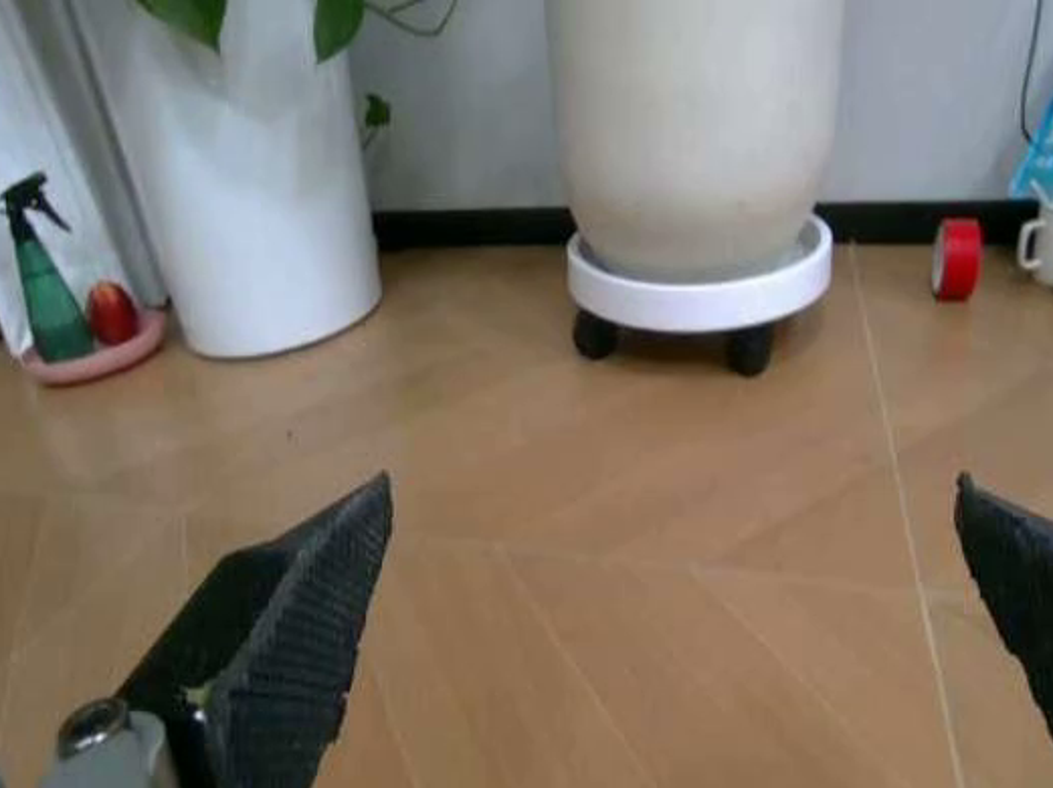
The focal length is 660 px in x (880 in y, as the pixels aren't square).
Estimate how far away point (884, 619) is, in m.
0.561
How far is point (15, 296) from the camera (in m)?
1.115
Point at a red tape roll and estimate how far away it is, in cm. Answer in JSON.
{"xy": [956, 261], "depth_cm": 99.5}
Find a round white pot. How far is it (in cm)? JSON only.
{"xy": [696, 106], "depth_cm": 74.7}
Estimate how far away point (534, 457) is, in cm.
79.1
